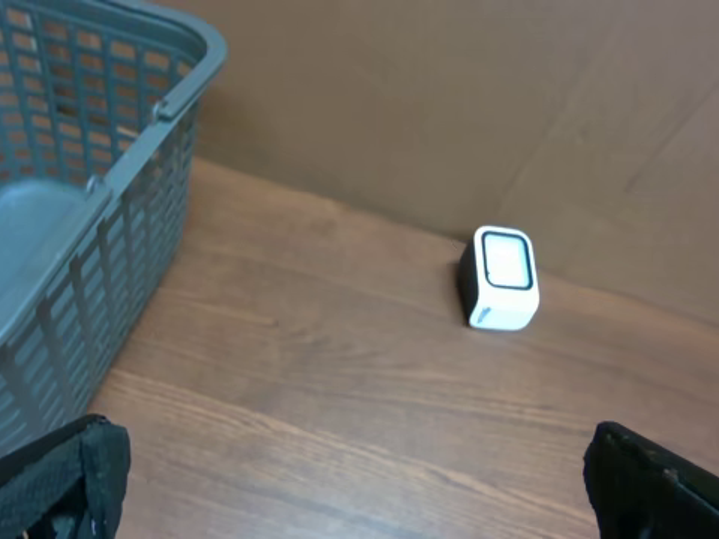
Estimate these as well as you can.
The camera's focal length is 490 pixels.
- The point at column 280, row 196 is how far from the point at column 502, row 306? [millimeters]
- 363 mm
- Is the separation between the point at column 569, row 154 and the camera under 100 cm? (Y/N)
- Y
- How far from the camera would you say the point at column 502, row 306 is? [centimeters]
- 63.9 cm
